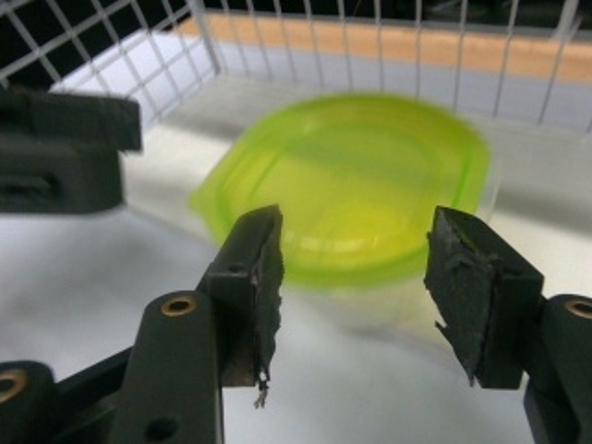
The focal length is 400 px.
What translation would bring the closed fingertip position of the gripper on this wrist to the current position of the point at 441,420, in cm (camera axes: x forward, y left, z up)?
(4.5, -4.3, -7.3)

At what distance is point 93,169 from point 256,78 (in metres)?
0.240

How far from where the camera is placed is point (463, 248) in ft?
0.271

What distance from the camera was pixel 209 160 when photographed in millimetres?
280

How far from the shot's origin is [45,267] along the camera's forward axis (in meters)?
0.266

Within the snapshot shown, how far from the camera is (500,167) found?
8.57 inches

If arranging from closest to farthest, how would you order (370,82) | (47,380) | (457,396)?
(47,380) < (457,396) < (370,82)

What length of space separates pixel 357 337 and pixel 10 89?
18.0cm

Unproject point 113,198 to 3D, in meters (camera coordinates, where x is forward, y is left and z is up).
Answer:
(0.137, 0.060, 0.008)

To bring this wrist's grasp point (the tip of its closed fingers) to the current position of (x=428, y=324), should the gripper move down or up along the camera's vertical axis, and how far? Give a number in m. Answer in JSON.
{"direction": "down", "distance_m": 0.038}

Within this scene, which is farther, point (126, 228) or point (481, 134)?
point (126, 228)

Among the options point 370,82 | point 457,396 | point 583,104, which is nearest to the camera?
point 457,396

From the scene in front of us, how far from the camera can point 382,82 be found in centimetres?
27.5

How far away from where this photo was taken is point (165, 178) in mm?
277

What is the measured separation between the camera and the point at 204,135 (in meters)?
0.301

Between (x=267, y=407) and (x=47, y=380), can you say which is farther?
(x=267, y=407)

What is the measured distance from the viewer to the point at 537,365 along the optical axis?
6.8 cm

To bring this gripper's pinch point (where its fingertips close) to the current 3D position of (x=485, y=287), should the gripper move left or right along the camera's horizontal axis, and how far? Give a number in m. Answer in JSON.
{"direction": "right", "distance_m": 0.021}

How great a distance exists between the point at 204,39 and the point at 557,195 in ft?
0.953

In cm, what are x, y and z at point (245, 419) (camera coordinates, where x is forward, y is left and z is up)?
(17.5, 2.2, -8.5)

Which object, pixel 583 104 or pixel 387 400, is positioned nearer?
pixel 387 400

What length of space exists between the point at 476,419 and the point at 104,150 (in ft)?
0.546

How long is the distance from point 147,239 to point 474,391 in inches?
8.08

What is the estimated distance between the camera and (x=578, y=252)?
0.573ft

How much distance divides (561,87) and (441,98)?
74mm

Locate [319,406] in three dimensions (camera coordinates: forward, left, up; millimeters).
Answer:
(171, -10, -79)

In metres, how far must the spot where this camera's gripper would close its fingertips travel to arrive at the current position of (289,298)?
0.105
